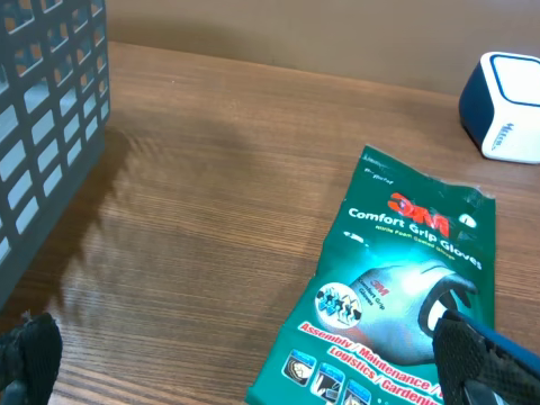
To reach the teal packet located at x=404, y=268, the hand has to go right.
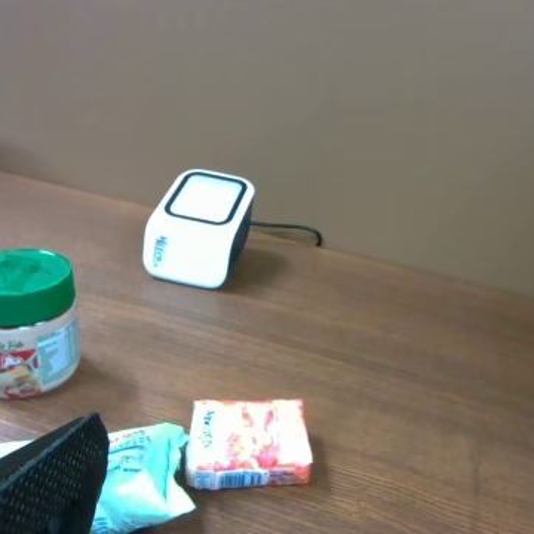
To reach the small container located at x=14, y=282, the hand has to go left.
